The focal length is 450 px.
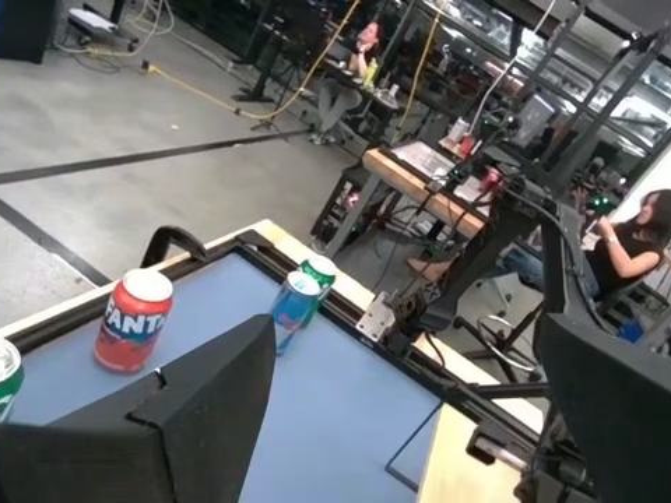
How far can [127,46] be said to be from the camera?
11.866 feet

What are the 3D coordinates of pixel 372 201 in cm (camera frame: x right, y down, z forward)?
(18.3, -24.1, 219.5)

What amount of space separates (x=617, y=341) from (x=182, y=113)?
3571 millimetres

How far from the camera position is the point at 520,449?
45.8 cm

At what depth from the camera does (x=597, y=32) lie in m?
3.621

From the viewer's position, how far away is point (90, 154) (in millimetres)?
2355

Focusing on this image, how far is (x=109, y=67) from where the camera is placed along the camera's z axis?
3.320 metres

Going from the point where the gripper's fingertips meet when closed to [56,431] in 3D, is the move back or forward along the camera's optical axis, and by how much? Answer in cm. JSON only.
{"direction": "back", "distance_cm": 6.4}

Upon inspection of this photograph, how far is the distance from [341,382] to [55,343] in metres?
0.402

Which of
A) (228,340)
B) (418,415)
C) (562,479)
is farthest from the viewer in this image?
(418,415)

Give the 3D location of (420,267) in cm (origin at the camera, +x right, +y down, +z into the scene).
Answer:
(50.8, 9.6, 267.8)

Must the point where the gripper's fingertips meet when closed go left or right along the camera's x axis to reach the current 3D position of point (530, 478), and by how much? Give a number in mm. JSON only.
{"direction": "right", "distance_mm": 173}

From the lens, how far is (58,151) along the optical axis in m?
2.241

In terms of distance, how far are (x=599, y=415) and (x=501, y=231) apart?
23.94 inches

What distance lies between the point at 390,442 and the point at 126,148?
239.5 centimetres

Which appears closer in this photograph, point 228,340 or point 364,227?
point 228,340

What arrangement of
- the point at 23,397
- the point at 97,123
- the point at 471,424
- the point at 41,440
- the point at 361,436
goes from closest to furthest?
the point at 41,440, the point at 23,397, the point at 471,424, the point at 361,436, the point at 97,123

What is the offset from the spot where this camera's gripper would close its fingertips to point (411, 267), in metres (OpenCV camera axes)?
(0.436, 0.075, 2.548)

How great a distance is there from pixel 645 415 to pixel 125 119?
124.78 inches

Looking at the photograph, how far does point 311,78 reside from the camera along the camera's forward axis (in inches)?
160.86

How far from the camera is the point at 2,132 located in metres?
2.152

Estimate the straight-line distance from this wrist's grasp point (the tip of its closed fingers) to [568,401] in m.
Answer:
0.037

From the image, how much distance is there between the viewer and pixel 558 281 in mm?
530

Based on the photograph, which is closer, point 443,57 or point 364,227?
point 364,227

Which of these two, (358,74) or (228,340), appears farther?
(358,74)

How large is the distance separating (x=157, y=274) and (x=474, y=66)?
402.3 cm

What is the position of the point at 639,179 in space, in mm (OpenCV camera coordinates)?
(2702, -641, 3816)
